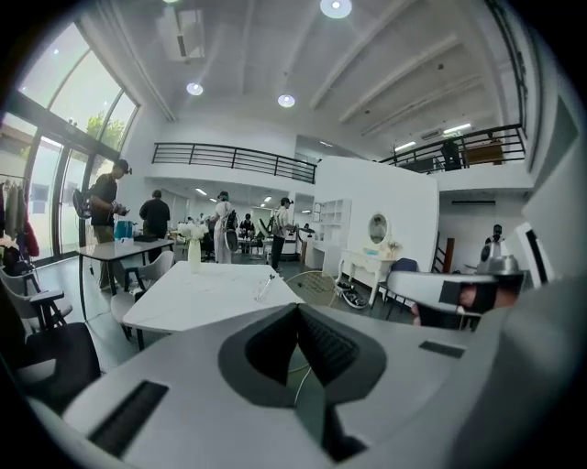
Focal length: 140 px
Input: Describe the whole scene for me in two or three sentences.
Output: This is a wide, fisheye view of a bright indoor space with a high white ceiling, tall windows on the left and an upper level with dark railings. Several people are standing around the room among tables and chairs. Part of the gripper or device holding the camera fills the bottom of the view.
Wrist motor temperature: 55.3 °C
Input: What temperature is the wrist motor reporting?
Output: The wrist motor is reporting 55.3 °C.
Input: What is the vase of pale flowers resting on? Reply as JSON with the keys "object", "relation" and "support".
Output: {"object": "vase of pale flowers", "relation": "on", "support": "white table"}
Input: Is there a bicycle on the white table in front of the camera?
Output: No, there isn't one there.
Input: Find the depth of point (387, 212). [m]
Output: 2.24 m
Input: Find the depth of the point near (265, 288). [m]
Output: 0.71 m
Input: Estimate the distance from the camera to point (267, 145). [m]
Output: 4.46 m
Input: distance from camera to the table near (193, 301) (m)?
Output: 0.45 m
